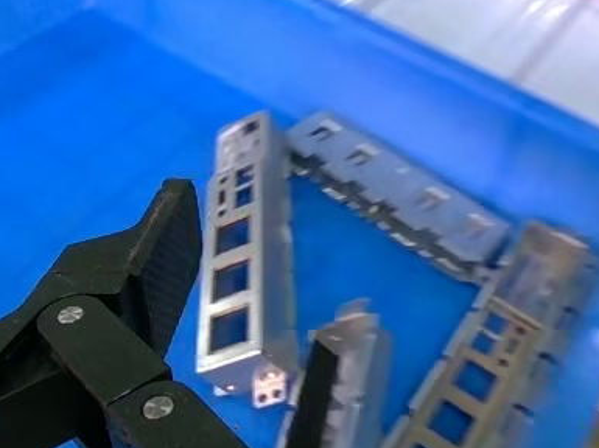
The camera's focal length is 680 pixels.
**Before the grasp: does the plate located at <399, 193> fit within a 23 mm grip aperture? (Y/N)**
N

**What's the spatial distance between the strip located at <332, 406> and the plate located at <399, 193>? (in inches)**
4.3 in

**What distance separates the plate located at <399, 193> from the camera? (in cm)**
31.0 cm

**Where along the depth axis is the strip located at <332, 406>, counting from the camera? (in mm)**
229 mm

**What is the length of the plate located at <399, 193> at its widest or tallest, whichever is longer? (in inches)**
4.6 in

